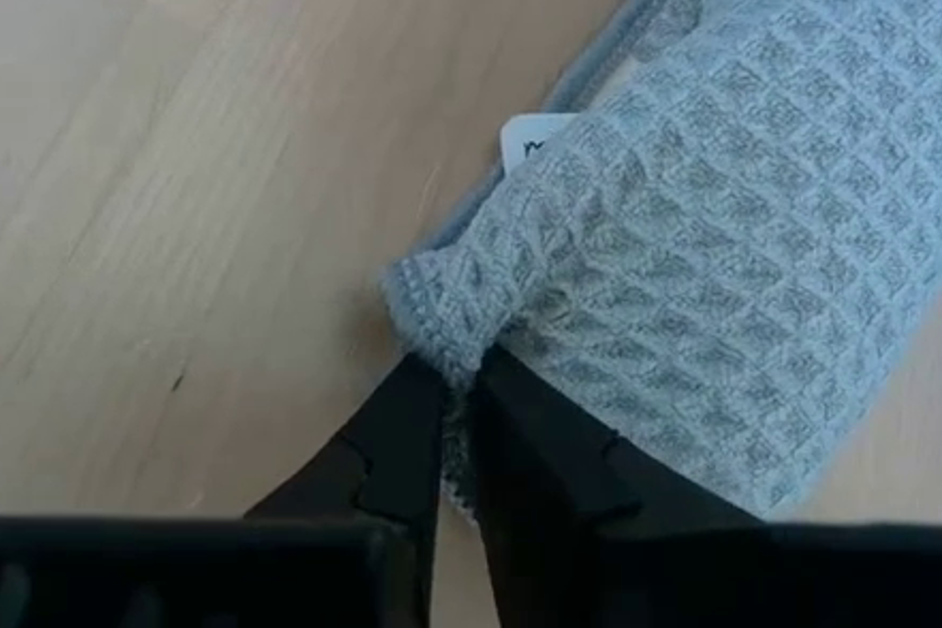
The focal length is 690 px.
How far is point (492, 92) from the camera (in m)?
0.121
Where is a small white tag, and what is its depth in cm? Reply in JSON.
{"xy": [517, 127], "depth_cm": 12.1}
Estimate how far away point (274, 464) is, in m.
0.097
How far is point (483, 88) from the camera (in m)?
0.120
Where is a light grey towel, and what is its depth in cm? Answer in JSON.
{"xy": [699, 263], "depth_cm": 10.0}
